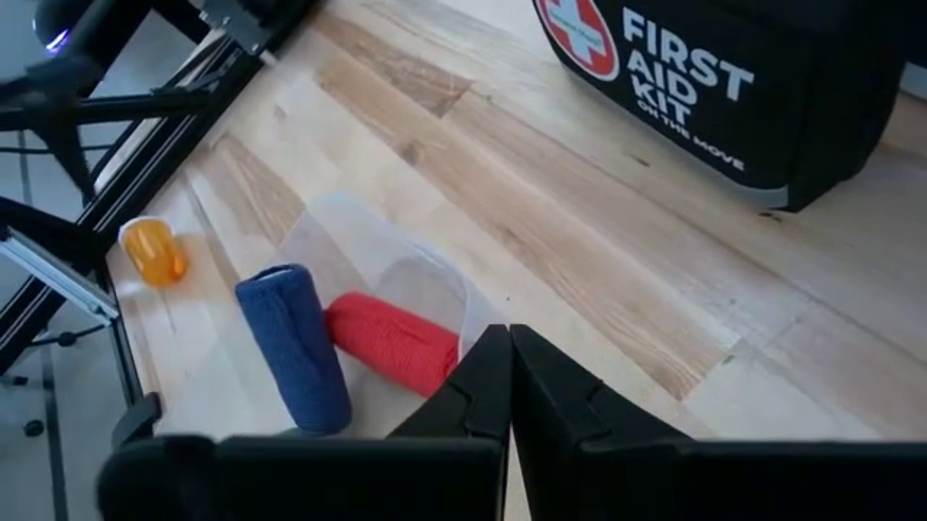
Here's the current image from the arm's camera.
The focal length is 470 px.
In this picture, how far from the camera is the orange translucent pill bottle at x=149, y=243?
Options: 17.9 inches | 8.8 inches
17.9 inches
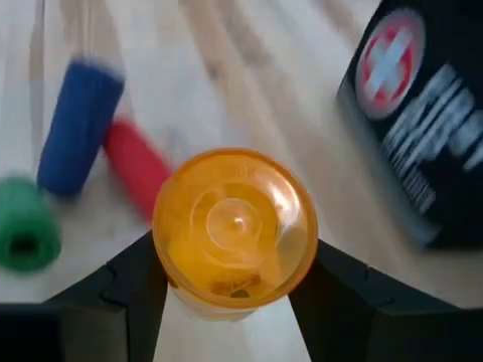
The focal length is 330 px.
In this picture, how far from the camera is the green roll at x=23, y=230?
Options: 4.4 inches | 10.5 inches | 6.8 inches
6.8 inches
